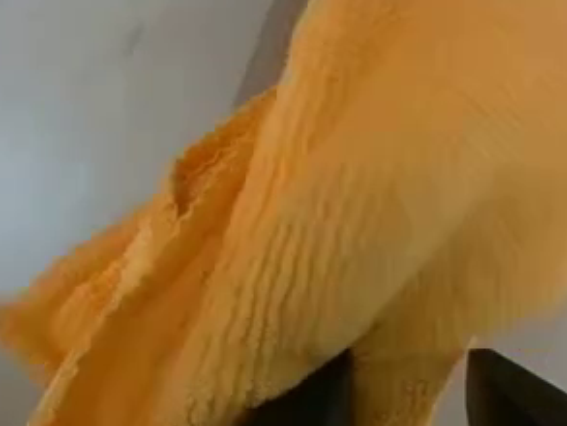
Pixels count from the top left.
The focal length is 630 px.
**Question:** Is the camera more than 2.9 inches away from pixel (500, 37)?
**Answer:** yes

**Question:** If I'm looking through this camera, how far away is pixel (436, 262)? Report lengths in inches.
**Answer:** 4.0 inches

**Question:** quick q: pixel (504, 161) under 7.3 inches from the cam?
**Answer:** yes

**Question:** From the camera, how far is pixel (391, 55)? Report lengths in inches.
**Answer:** 4.0 inches

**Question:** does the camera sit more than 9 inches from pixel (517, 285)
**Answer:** no

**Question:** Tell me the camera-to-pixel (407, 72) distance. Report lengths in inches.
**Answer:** 3.9 inches

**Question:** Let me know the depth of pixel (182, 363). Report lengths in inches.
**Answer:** 3.8 inches

